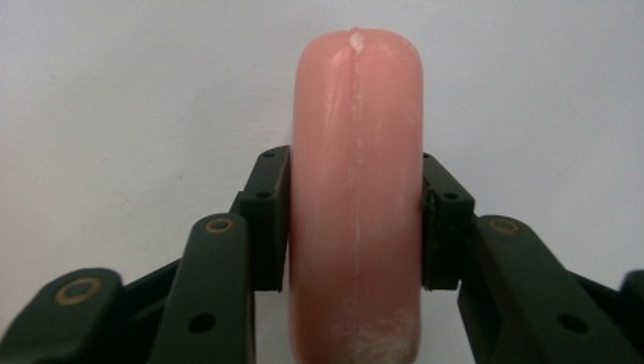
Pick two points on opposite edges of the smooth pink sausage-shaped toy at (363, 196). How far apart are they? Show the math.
Actual span ≈ 3.2 cm
Edge pixels: (293, 195), (420, 197)
Span in pixels = sqrt((420 - 293)^2 + (197 - 195)^2) = 127 px
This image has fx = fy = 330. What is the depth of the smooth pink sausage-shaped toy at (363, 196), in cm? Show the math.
Depth = focal length * actual span / span in pixels = 330 * 3.2 / 127 = 8.3 cm
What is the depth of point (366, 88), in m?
0.076
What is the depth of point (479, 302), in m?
0.071
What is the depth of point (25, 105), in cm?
11.4
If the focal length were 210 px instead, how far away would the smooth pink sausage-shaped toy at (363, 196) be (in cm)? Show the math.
Depth = focal length * actual span / span in pixels = 210 * 3.2 / 127 = 5.3 cm
